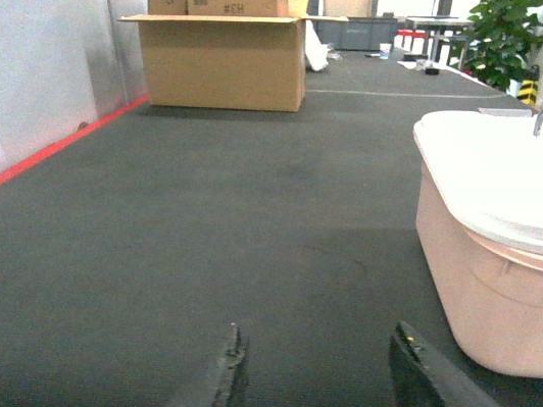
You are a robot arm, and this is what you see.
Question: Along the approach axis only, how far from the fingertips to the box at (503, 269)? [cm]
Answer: About 17.2 centimetres

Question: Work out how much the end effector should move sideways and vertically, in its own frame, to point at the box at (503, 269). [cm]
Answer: Right by 15.7 centimetres; down by 9.7 centimetres

